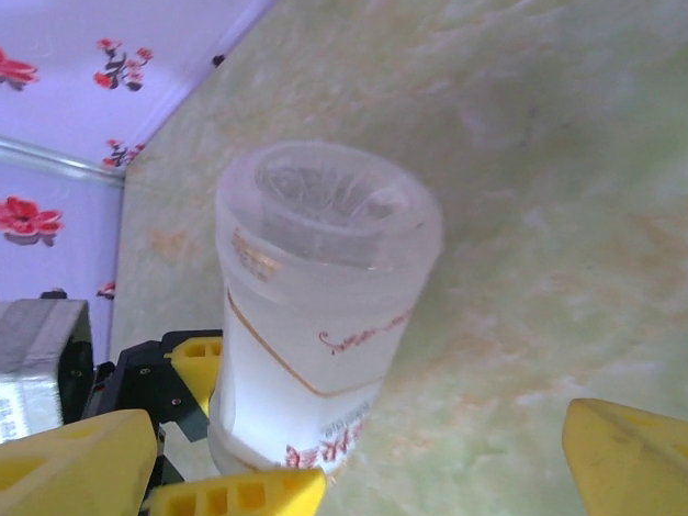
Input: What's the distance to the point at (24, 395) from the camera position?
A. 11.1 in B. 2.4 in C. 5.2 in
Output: C
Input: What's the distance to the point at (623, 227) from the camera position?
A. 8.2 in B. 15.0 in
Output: A
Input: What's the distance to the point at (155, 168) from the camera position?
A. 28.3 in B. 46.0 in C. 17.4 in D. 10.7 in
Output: A
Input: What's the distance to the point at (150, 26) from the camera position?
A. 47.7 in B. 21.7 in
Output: B
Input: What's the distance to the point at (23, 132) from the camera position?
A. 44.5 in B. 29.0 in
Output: B
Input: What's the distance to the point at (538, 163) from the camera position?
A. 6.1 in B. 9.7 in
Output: B
